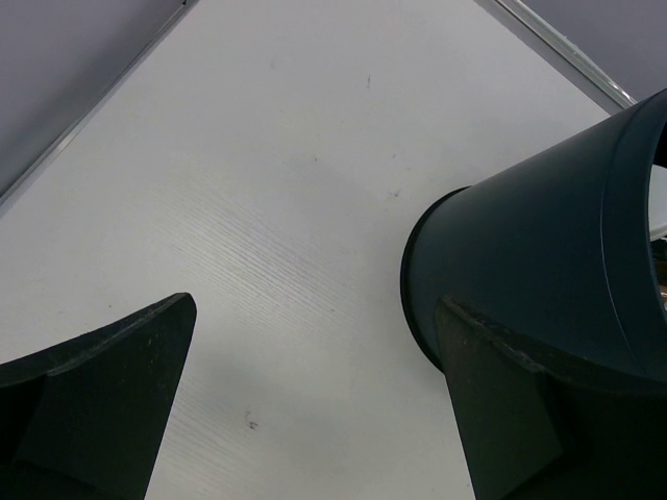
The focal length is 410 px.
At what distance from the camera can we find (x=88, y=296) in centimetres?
35.3

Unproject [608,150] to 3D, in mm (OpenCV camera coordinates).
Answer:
(153, -58, 221)

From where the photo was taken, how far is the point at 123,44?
0.40 meters

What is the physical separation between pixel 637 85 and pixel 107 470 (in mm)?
705

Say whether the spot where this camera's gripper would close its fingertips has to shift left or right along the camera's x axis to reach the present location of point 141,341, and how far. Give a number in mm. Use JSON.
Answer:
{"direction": "left", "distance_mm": 44}

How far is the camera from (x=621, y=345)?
207mm

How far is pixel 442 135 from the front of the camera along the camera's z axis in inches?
18.67

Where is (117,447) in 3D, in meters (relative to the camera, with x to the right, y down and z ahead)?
(-0.050, 0.045, 0.095)

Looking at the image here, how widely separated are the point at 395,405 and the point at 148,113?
37.7 centimetres

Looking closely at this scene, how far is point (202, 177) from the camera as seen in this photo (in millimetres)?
396

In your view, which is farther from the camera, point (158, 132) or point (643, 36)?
point (643, 36)

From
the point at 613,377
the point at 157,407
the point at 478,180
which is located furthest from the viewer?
the point at 478,180

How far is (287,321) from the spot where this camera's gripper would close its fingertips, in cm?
25.0

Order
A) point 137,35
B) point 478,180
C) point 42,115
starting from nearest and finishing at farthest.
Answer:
point 42,115
point 137,35
point 478,180

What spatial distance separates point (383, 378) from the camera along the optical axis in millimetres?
408

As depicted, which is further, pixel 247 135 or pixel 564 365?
pixel 247 135

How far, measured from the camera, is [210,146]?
0.40m

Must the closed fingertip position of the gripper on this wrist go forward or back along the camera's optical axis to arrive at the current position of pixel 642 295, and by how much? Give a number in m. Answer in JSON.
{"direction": "forward", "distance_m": 0.042}

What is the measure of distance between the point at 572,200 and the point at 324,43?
0.34 metres

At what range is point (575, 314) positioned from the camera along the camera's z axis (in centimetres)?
22.8

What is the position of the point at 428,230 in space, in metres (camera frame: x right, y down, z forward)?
(0.101, -0.026, 0.413)

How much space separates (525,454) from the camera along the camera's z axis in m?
0.08

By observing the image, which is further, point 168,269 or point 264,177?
point 264,177

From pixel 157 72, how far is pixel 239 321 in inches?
10.24

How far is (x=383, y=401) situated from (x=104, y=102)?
39.7cm

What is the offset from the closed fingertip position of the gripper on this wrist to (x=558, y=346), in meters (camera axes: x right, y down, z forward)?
(0.147, 0.038, 0.100)

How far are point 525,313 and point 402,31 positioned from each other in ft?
1.24
